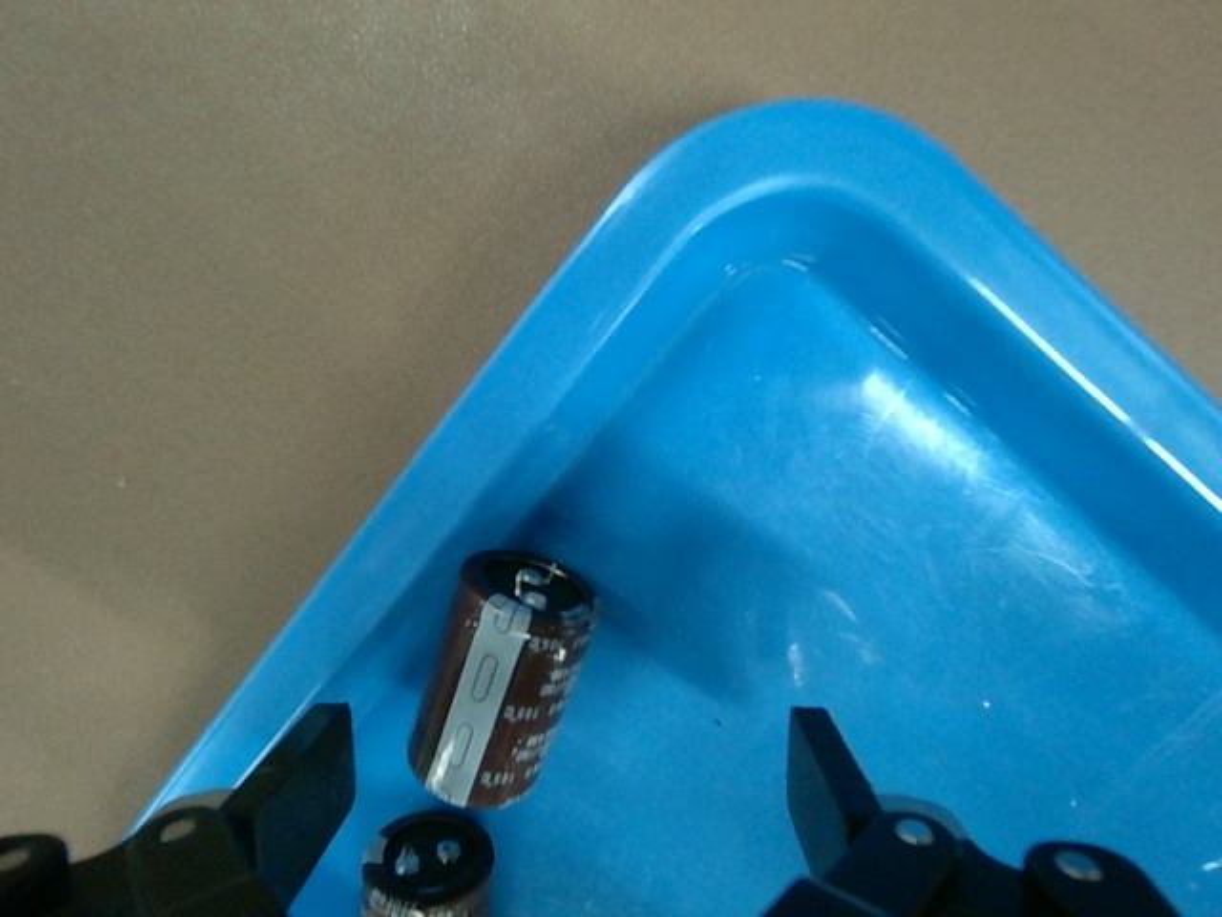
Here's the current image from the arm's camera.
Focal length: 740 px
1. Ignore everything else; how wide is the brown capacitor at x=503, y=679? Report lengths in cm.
2.7 cm
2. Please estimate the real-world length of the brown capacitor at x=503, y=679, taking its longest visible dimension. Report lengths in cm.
5.3 cm
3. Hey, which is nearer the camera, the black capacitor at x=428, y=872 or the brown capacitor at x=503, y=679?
The brown capacitor
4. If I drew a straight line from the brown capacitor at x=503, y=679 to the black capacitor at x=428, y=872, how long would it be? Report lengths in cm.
6.2 cm
